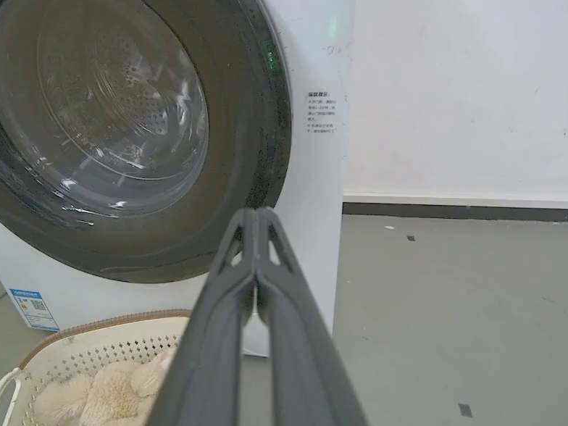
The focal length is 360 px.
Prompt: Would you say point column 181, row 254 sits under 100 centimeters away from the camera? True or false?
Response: True

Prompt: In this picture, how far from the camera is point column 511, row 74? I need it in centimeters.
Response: 83.2 centimeters.

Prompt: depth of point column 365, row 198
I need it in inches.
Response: Somewhere near 40.5 inches.

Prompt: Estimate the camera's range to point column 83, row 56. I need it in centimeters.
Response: 41.4 centimeters or so.

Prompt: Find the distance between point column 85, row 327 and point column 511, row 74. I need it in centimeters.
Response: 100.7 centimeters

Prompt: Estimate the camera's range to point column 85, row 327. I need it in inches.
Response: I'd estimate 21.2 inches.

